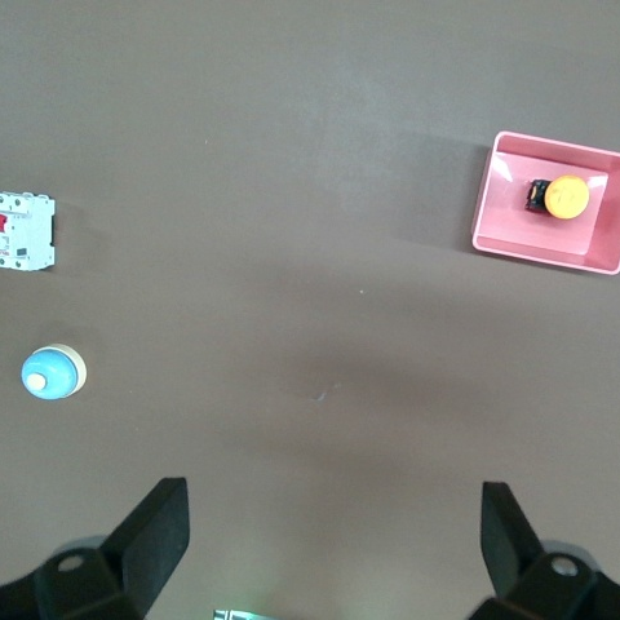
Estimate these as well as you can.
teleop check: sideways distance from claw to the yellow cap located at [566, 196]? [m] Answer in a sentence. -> The lateral move that lines the hand up with the yellow cap located at [566, 196] is 0.187 m right.
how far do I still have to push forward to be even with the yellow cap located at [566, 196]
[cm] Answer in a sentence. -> Moving straight along its axis, the tool tip reaches the level of the yellow cap located at [566, 196] after 29.8 cm.
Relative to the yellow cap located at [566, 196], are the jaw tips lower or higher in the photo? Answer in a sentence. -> The jaw tips are lower in the photo.
